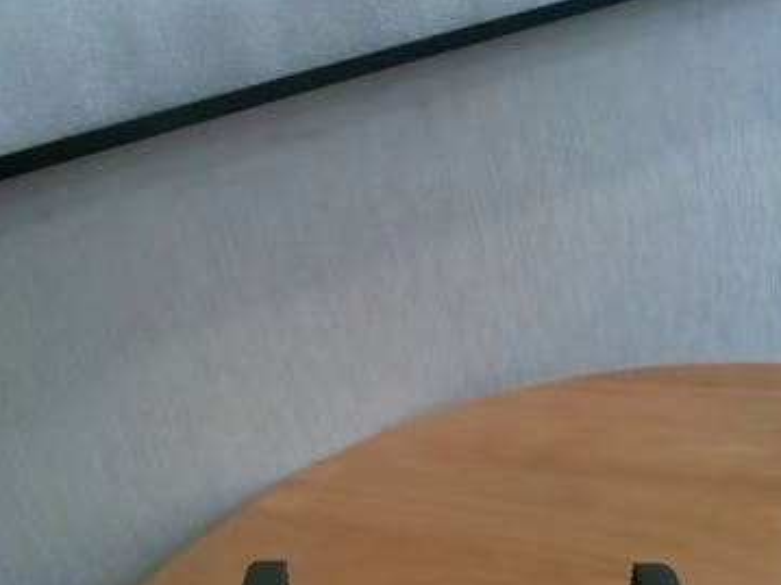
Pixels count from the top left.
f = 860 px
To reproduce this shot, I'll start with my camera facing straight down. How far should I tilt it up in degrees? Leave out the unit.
71
